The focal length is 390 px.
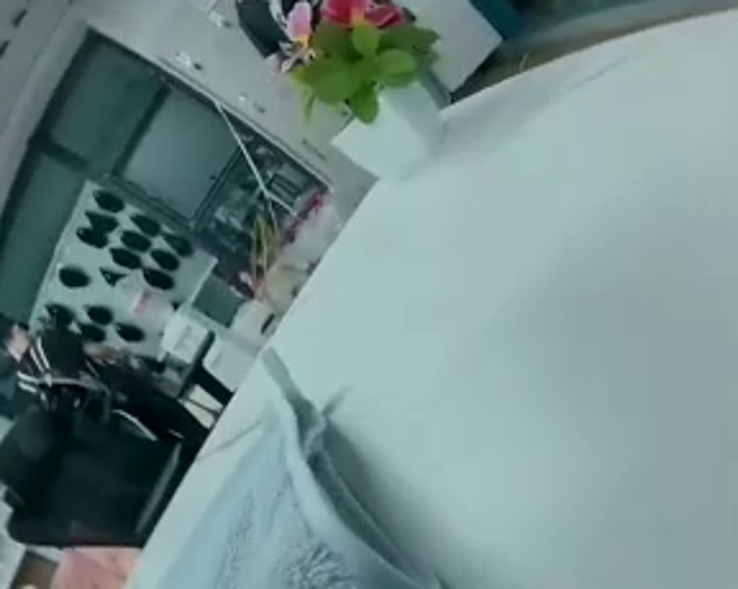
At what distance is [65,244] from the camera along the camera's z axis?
2.80 metres

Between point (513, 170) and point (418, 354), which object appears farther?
point (513, 170)

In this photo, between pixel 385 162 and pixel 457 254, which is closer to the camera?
pixel 457 254

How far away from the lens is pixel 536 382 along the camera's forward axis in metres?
0.12

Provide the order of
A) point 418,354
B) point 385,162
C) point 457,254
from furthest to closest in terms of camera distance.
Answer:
point 385,162 > point 457,254 > point 418,354

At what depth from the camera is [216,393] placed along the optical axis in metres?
1.16

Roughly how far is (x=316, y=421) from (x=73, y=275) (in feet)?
11.95

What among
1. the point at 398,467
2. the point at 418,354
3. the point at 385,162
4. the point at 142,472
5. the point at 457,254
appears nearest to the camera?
the point at 398,467

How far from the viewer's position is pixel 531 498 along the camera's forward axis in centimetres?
9.3

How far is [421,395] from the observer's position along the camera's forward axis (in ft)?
0.52

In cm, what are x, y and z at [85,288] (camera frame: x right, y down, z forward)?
(-240.2, -20.2, 292.2)

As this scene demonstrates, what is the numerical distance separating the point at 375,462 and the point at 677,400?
11.1 centimetres

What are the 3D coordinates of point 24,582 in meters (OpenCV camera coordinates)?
(-3.367, 2.519, 2.142)

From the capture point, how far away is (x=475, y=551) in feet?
0.30

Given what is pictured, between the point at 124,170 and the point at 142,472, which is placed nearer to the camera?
the point at 142,472

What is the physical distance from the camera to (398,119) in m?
0.31

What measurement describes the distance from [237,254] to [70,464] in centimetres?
244.8

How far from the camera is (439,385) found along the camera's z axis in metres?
0.15

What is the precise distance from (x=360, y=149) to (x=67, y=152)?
343.9 centimetres

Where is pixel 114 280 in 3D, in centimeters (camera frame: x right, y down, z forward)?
(-212.9, -23.7, 297.2)

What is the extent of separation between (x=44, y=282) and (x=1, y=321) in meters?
0.66

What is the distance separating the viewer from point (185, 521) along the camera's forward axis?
285mm

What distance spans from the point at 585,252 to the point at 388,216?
20.3 centimetres
